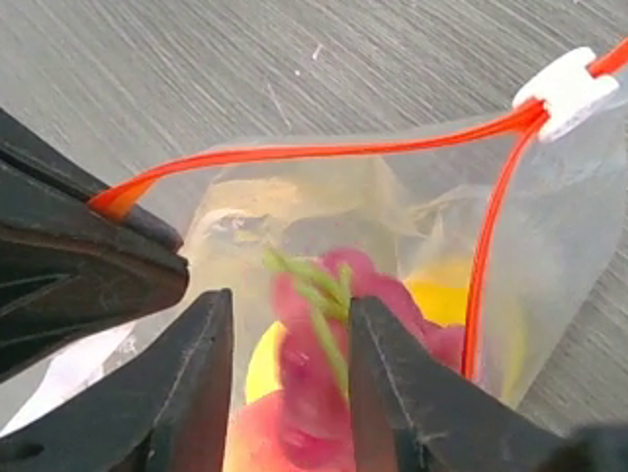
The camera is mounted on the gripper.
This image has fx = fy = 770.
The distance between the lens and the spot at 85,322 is 0.173 m.
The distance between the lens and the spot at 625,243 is 0.378 m.
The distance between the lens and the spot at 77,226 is 0.145 m.
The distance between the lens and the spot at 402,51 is 0.446 m.
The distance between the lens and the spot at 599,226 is 0.381 m.
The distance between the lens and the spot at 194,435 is 0.096 m.
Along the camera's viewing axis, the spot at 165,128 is 0.481 m out.
